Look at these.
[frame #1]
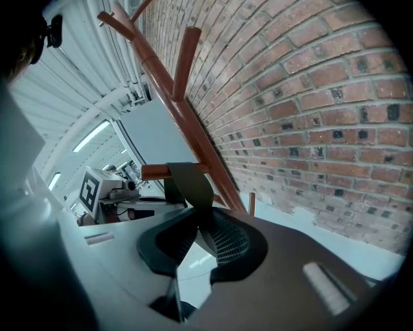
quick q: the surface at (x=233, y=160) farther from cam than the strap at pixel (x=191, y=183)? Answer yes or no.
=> yes
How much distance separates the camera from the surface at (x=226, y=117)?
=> 53.4 cm
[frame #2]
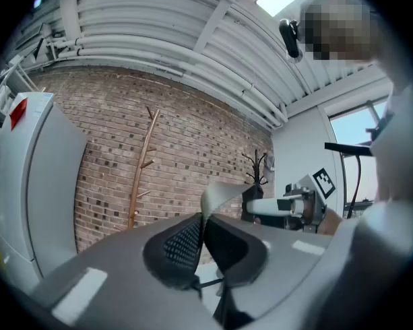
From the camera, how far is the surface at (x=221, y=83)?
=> 106.5 cm
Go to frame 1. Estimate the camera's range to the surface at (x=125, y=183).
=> 15.3 cm
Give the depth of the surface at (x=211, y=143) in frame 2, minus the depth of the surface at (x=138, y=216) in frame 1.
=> 107.2 cm
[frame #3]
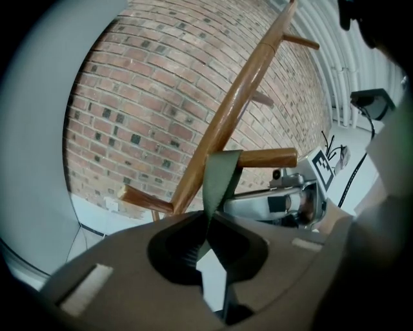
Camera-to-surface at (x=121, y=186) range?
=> 44.0 cm
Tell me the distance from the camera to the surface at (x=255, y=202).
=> 9.9 cm
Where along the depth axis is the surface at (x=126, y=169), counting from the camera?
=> 41.4 cm
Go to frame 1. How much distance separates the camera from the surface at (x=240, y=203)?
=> 17.3 cm
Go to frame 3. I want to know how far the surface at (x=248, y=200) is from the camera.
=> 10.2 cm
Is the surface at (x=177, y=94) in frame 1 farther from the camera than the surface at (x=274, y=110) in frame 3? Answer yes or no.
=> no
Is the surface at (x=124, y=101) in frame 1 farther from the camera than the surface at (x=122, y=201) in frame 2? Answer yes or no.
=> yes
